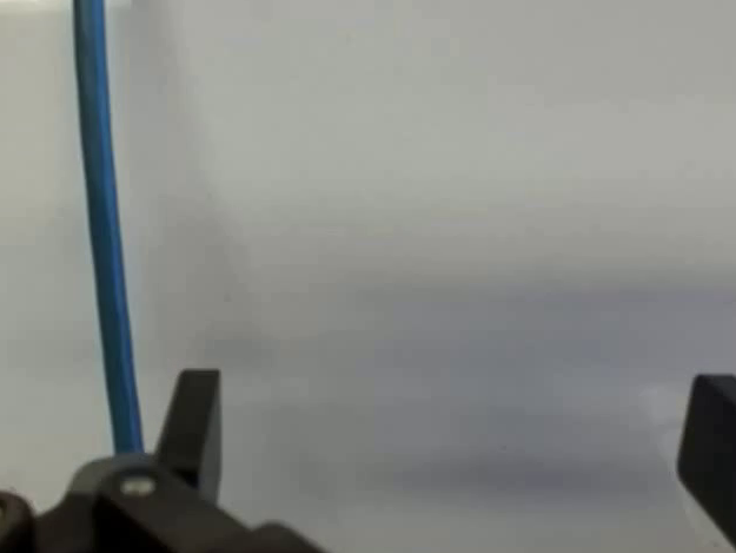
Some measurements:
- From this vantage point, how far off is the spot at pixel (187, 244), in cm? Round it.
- 29 centimetres.
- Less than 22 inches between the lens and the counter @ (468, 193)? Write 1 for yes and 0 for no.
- 1
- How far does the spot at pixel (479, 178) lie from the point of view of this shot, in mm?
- 279 millimetres.
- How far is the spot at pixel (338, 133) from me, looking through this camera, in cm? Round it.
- 27 centimetres.
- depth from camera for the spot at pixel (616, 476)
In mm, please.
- 332 millimetres.
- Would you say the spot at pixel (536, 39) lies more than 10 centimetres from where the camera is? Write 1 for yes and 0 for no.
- 1
